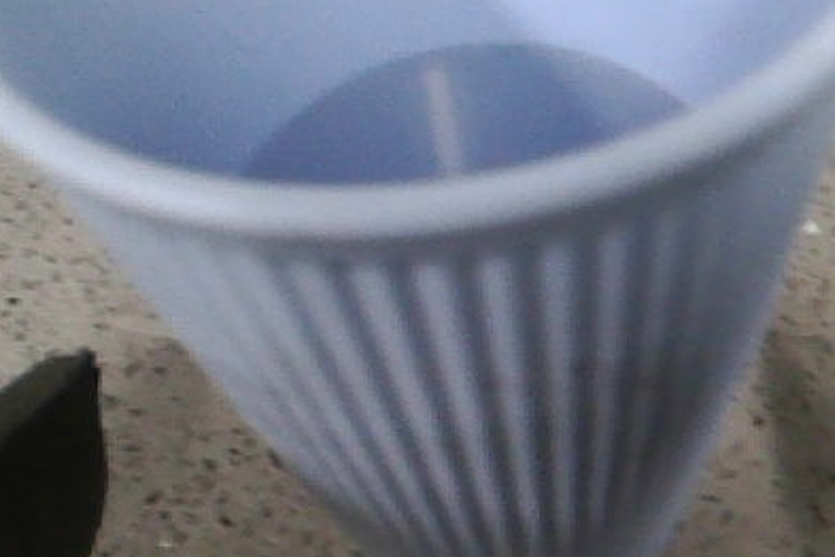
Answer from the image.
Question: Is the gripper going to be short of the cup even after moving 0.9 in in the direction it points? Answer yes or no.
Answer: Yes

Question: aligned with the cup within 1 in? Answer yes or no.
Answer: No

